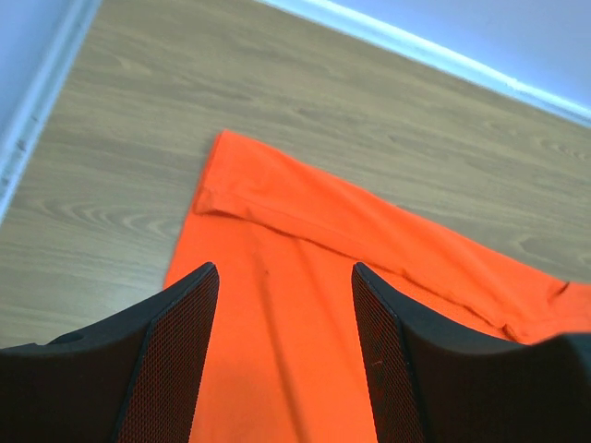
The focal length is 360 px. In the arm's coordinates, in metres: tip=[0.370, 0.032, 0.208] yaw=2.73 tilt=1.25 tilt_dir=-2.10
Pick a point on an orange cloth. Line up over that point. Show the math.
Orange cloth: pixel (283, 230)
Going straight down, the gripper lands at: (225, 314)
Error right in the picture ≈ 0.051 m
Error up in the picture ≈ 0.082 m
Picture right, in the arm's axes = (cos(yaw), sin(yaw)) = (cos(2.73), sin(2.73)) = (-0.916, 0.400)
Picture up, in the arm's axes = (-sin(yaw), cos(yaw)) = (-0.400, -0.916)
Move = error right · picture right + error up · picture up = 0.051 · (-0.916, 0.400) + 0.082 · (-0.400, -0.916) = (-0.080, -0.055) m
Goal = tip + move = (0.370, 0.032) + (-0.080, -0.055) = (0.290, -0.023) m
Length of the move = √((-0.080)² + (-0.055)²) = 0.097 m
Already lined up (within 0.02 m)? 0.097 ≥ 0.02, so no
